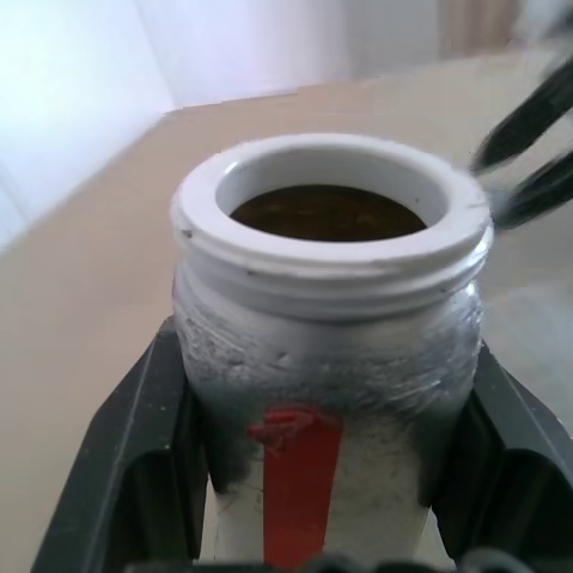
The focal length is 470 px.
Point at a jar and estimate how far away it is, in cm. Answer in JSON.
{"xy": [329, 352], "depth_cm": 5.4}
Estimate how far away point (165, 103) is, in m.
0.877
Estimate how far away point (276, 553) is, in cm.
7.6
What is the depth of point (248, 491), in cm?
6.9
